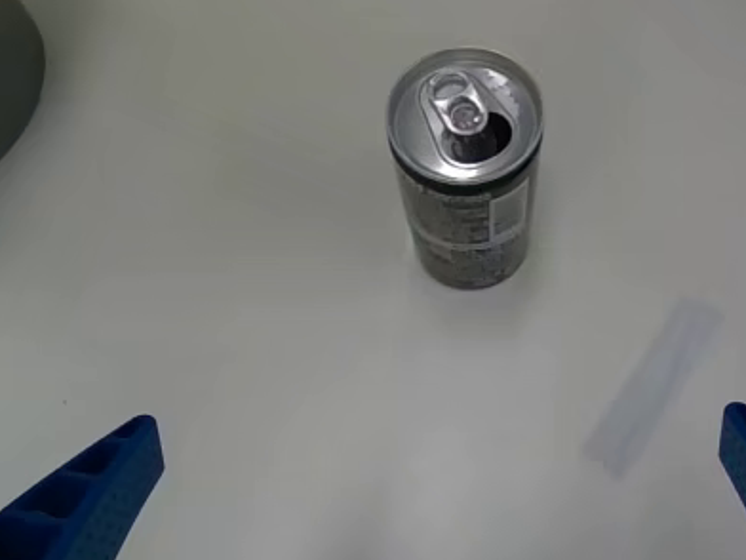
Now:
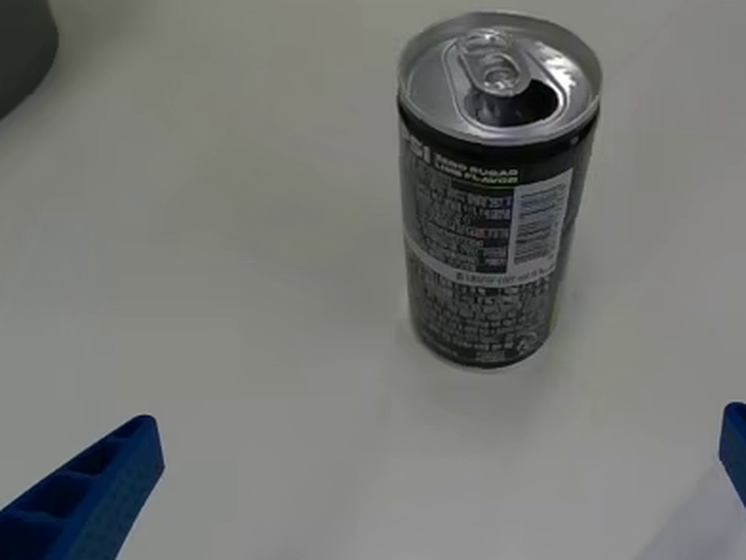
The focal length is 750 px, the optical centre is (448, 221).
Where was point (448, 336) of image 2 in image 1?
[450, 275]
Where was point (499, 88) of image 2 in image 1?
[466, 127]
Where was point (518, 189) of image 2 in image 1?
[491, 201]
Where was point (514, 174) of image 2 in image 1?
[488, 195]
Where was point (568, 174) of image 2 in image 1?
[525, 181]
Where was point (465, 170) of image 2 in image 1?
[451, 198]
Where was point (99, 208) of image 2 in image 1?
[139, 203]
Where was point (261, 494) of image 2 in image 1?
[339, 413]
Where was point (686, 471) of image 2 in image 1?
[637, 341]
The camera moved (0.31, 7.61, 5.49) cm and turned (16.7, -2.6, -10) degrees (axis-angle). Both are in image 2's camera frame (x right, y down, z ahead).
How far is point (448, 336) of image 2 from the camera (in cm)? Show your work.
In image 1: (450, 275)
Lens distortion: small
Corrected for the turn = (450, 275) rotated by (-16.7, 2.6, 10) degrees = (455, 508)
Shift in y = 508 − 336 = 172 px
Pixels from centre = 508 − 221 = 287 px
Depth = (focal length × move down − pixels from centre × move ahead) / shift = (750 × 7.61 − 287 × 5.49) / 172 = (5707.5 − 1575.63) / 172 = 4131.87 / 172 = 24.0 cm
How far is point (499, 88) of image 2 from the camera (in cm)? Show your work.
In image 1: (466, 127)
Lens distortion: small
Corrected for the turn = (466, 127) rotated by (-16.7, 2.6, 10) degrees = (497, 354)
Shift in y = 354 − 88 = 266 px
Pixels from centre = 354 − 221 = 133 px
Depth = (focal length × move down − pixels from centre × move ahead) / shift = (750 × 7.61 − 133 × 5.49) / 266 = (5707.5 − 730.17) / 266 = 4977.33 / 266 = 18.7 cm
